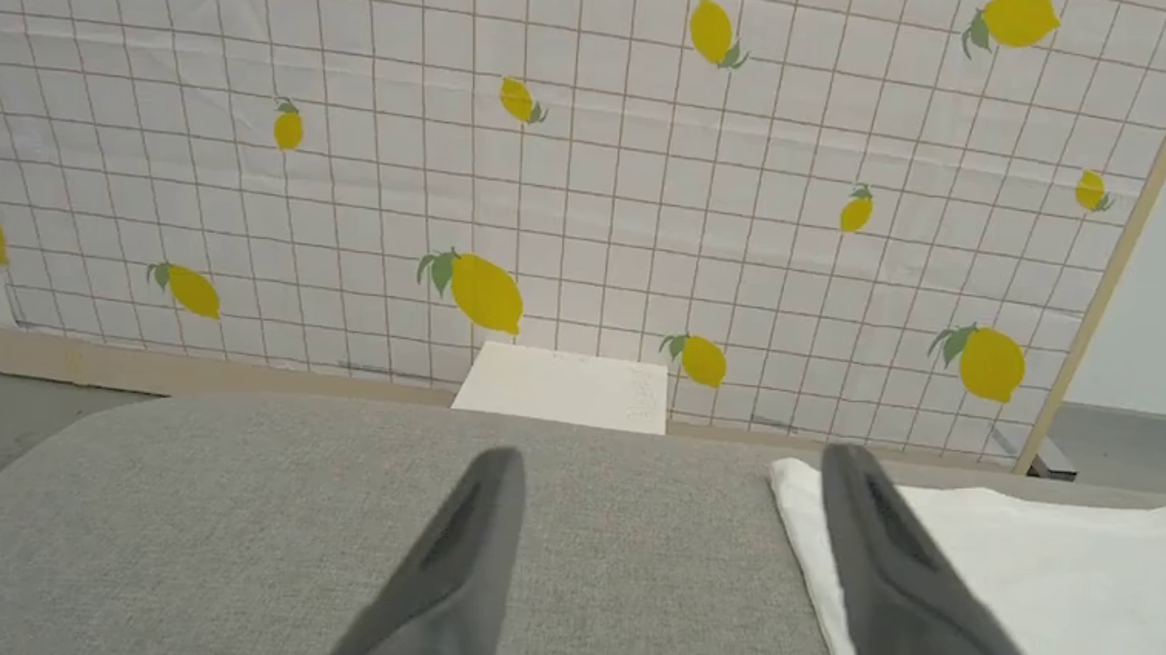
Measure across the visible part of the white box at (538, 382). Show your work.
True span ≈ 22.5 cm
Endpoints: (468, 373), (667, 399)
Apparent span = √((667 - 468)² + (399 - 373)²) = 201 px
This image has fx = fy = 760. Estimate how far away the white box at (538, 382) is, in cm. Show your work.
Distance = focal length × true span / apparent span = 760 × 22.5 / 201 = 85.1 cm
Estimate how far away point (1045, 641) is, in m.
0.28
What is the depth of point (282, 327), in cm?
91.2
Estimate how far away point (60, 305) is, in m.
0.91
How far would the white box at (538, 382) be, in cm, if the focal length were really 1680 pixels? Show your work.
Distance = focal length × true span / apparent span = 1680 × 22.5 / 201 = 188.1 cm
